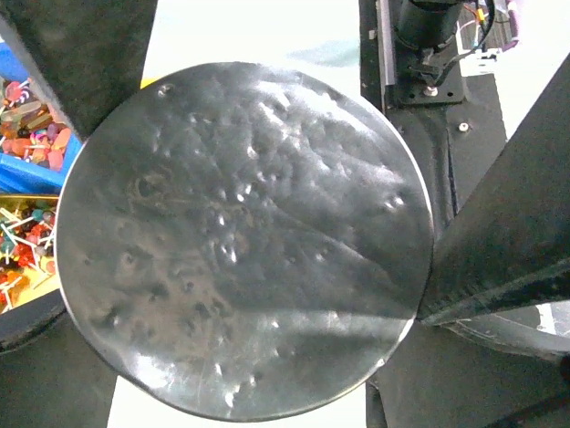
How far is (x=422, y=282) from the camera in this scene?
8.8 centimetres

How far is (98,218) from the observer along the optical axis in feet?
0.273

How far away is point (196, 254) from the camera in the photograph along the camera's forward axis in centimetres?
8.4

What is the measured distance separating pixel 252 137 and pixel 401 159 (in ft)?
0.119

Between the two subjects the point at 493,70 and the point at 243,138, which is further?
the point at 493,70

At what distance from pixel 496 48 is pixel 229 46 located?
32.3 centimetres

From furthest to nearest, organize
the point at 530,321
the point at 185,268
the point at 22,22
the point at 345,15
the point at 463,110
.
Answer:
the point at 345,15
the point at 463,110
the point at 530,321
the point at 185,268
the point at 22,22

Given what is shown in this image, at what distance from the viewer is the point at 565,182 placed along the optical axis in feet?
0.180

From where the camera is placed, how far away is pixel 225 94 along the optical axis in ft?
0.318

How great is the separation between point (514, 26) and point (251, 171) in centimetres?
51.2

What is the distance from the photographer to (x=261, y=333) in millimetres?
81

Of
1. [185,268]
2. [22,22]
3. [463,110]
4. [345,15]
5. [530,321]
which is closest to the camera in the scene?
[22,22]

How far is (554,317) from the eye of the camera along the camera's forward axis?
1.185ft

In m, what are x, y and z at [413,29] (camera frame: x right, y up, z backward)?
(0.141, 0.205, -0.445)

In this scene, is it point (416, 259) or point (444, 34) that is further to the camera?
point (444, 34)

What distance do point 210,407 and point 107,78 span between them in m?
0.075

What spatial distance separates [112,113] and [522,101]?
0.469 meters

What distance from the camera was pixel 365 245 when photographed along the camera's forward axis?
89 mm

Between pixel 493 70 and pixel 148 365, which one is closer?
pixel 148 365

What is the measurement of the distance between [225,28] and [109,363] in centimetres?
53.6

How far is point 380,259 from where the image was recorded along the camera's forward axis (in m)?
0.088

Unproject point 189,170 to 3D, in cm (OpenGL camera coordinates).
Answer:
(-2.2, 1.0, -8.9)

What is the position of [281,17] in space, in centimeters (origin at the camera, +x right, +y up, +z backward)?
(-0.6, 26.4, -52.6)
